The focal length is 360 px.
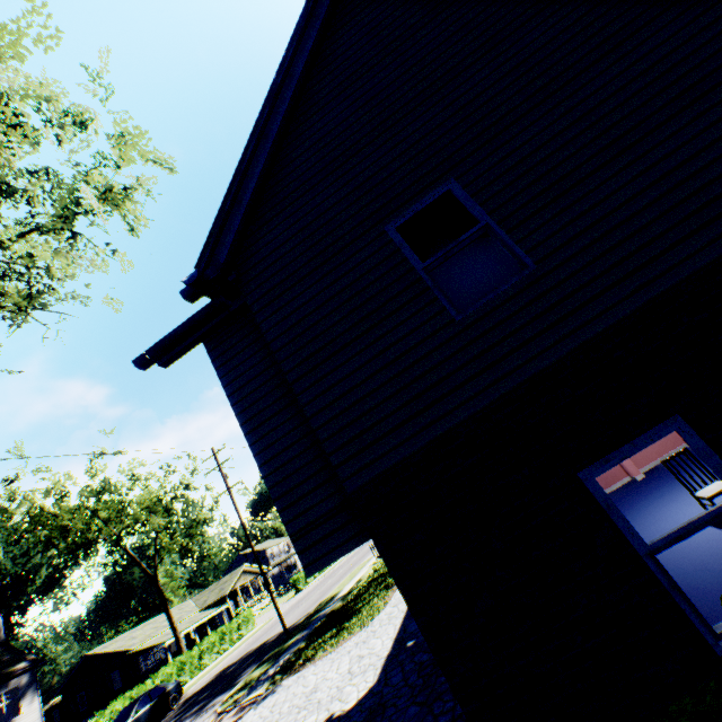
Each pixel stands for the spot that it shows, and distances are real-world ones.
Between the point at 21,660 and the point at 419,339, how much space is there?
142 feet

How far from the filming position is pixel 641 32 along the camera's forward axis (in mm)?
4246

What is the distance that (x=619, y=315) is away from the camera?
11.9 ft

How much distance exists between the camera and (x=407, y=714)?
260 inches

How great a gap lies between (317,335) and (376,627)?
1265cm

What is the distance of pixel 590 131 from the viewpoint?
4.15 m

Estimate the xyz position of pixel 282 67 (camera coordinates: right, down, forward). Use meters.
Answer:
(-1.12, -4.21, 5.17)

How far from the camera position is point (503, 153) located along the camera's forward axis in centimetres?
440

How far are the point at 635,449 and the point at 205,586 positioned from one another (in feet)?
318

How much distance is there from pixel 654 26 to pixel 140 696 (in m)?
31.8

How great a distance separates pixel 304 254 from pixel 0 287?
12.6m

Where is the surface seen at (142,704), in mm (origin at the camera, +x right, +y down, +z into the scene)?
(-11924, 18764, 19719)

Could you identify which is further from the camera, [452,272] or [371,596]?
[371,596]

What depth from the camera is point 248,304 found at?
197 inches

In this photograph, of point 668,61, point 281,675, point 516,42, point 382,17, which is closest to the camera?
point 668,61

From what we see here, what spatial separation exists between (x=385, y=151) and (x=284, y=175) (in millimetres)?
1522

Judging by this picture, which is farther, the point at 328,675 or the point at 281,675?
the point at 281,675

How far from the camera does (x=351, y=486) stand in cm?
401

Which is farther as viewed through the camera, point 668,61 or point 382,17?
point 382,17

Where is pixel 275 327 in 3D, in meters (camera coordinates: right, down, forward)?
(-1.13, -0.44, 4.78)

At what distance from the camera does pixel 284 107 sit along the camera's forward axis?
5.09 m

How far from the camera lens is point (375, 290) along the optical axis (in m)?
4.48

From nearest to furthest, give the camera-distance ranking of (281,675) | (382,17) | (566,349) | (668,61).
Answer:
(566,349) < (668,61) < (382,17) < (281,675)
